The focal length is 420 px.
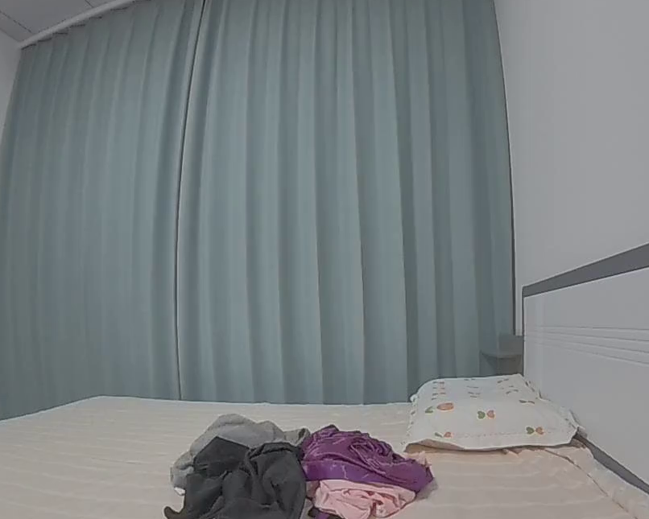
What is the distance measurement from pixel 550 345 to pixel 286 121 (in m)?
1.681

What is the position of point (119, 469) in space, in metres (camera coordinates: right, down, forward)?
(-0.495, 0.463, 0.858)

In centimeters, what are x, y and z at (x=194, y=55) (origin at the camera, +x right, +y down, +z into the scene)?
(-77.5, -120.1, 238.6)

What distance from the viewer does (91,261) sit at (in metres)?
2.358

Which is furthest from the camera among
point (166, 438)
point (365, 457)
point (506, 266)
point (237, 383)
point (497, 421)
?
point (237, 383)

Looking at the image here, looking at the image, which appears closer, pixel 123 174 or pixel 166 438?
pixel 166 438

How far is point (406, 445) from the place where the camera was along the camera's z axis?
2.978 feet

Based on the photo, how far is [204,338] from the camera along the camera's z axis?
6.924 feet

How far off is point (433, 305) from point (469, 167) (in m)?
0.693

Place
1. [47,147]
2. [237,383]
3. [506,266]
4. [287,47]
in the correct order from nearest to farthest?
[506,266]
[237,383]
[287,47]
[47,147]

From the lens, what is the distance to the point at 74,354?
2315mm

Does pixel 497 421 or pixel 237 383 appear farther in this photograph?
pixel 237 383

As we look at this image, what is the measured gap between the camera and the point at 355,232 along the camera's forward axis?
79.16 inches

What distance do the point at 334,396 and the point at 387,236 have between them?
0.802 meters

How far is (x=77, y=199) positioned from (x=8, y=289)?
82.0 cm

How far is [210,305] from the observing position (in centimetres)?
213.2

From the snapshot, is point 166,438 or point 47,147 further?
point 47,147

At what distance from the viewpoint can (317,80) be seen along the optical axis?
86.18 inches

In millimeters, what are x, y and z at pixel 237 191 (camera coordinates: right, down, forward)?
(-446, -355, 2186)

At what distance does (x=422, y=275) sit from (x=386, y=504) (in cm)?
142.1

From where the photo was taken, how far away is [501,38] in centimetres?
193.5

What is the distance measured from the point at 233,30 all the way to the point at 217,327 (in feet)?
5.541

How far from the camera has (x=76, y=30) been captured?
8.936 ft
